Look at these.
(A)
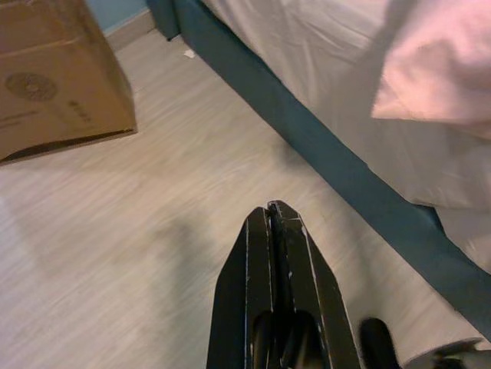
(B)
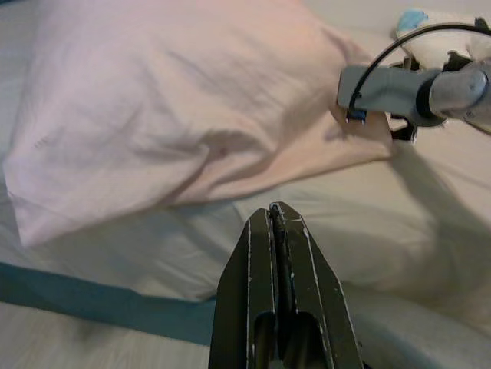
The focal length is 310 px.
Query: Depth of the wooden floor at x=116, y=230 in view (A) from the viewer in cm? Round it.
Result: ~77 cm
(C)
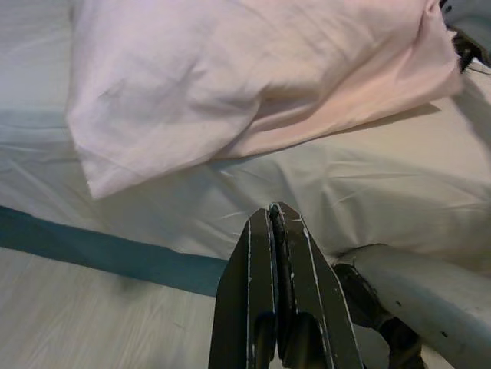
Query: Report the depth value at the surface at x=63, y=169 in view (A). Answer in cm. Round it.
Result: ~84 cm
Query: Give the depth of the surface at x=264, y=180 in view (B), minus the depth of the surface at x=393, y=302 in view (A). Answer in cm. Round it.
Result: -34 cm
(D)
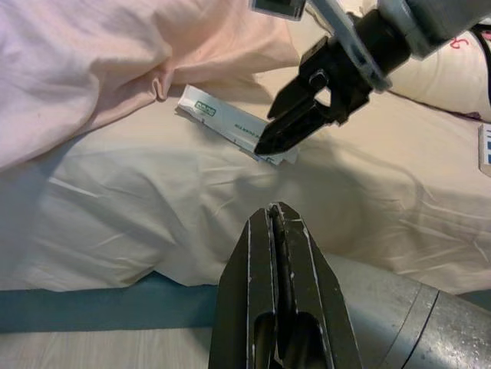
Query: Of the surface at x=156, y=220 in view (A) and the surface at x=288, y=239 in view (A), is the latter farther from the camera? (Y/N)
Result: N
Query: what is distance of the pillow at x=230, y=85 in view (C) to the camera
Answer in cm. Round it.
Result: ~28 cm
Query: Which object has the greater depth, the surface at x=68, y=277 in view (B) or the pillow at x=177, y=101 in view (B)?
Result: the surface at x=68, y=277 in view (B)
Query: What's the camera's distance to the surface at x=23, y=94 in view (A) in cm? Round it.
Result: ~65 cm
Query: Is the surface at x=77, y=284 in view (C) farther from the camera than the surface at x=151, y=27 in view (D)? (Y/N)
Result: Y
